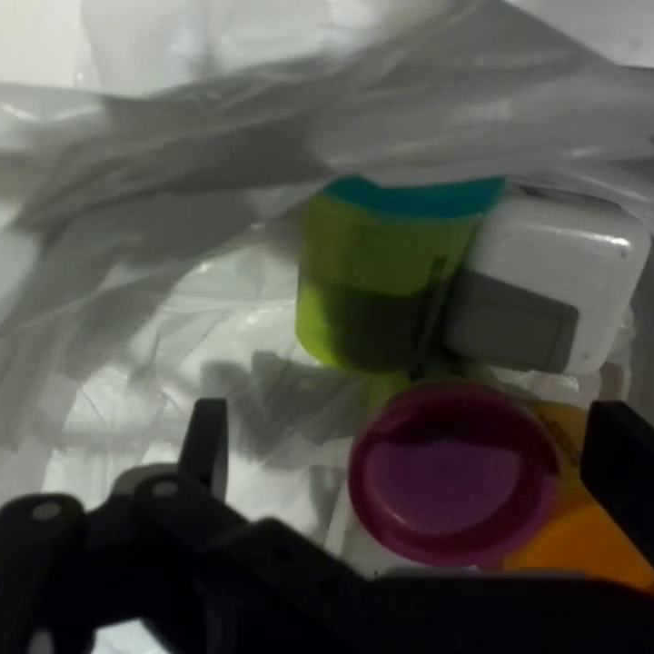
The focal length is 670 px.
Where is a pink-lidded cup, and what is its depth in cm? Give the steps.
Location: (450, 461)
Edges: (349, 474), (558, 474)
Span in the image = 558 - 349 = 209 px
Physical span ≈ 5.0 cm
Depth = focal length · physical span / span in the image = 670 · 5.0 / 209 = 16.0 cm
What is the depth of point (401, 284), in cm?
15.8
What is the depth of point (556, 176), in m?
0.164
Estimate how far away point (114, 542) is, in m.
0.110
